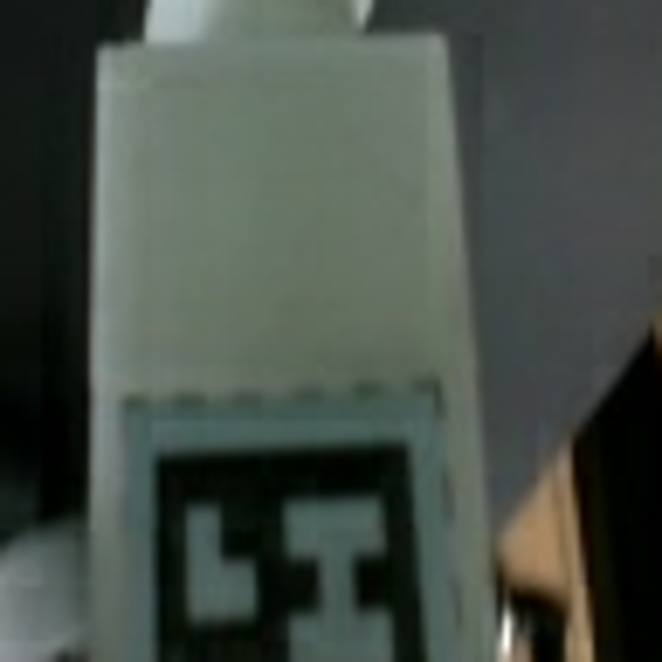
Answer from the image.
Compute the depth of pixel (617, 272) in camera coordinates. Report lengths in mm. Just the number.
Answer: 403
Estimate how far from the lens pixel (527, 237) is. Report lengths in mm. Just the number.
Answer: 388
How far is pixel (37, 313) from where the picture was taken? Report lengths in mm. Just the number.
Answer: 402
